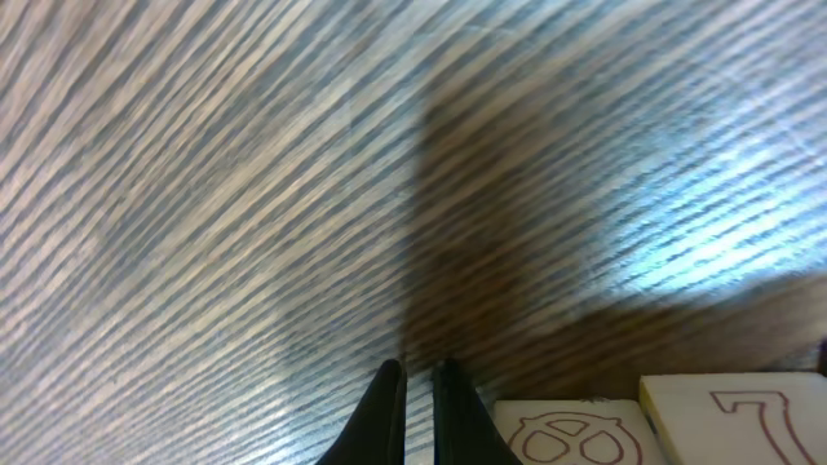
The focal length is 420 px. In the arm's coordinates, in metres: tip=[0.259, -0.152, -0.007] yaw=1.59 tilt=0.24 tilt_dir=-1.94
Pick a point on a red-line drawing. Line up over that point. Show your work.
Red-line drawing: at (770, 401)
Where the gripper would land: (413, 373)
Gap right in the image ≈ 0.066 m
Gap up in the image ≈ 0.012 m, after correcting for the viewing angle (in raw pixels, the point is below the landing spot)
Image right, in the arm's axes = (cos(yaw), sin(yaw)) = (cos(1.59), sin(1.59)) = (-0.019, 1.000)
Image up, in the arm's axes = (-sin(yaw), cos(yaw)) = (-1.000, -0.019)
Move = gap right * image right + gap up * image up = 0.066 * (-0.019, 1.000) + 0.012 * (-1.000, -0.019) = (-0.013, 0.066) m
New position = tip + move = (0.259, -0.152) + (-0.013, 0.066) = (0.246, -0.086) m
Distance to move = sqrt((-0.013)^2 + 0.066^2) = 0.067 m
Lined up to begin with (within 0.02 m)? 0.067 >= 0.02, so no
